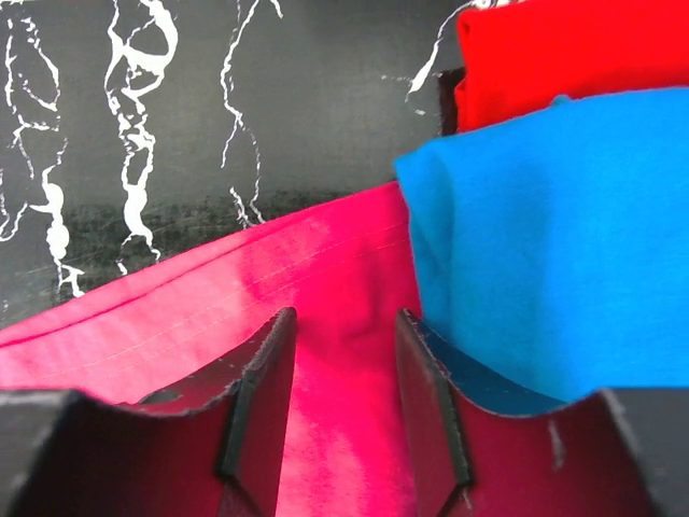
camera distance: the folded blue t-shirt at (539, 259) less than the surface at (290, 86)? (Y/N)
Y

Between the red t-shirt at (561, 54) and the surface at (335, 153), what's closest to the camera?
red t-shirt at (561, 54)

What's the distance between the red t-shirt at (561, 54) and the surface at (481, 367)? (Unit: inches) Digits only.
3.8

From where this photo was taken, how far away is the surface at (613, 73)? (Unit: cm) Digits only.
12.1

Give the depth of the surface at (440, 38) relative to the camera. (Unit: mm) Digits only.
149

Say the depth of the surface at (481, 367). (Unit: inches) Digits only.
3.6

